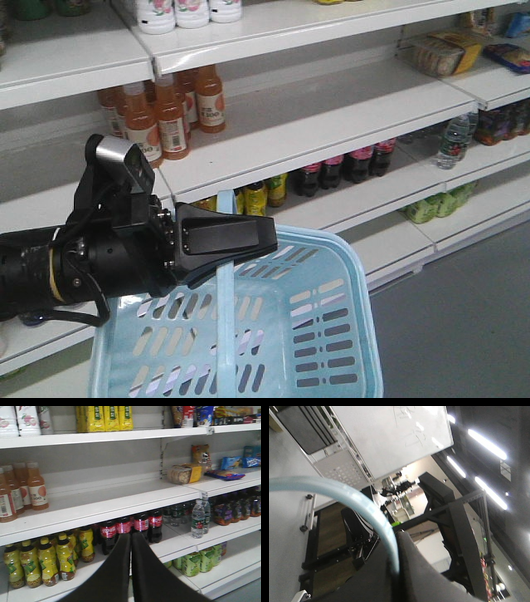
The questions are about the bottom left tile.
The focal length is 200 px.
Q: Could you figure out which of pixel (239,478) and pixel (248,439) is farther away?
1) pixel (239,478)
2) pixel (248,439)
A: 2
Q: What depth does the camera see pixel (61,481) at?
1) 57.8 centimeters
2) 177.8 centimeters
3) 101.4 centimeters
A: 3
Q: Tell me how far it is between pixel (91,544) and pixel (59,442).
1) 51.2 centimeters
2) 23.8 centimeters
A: 1
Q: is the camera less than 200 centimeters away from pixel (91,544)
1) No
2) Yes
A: 2
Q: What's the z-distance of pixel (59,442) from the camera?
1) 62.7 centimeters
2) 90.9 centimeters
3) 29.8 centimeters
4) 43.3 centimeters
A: 1
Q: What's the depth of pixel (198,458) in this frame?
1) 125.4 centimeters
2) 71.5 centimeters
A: 1
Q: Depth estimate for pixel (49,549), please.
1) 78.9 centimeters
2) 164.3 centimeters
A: 1
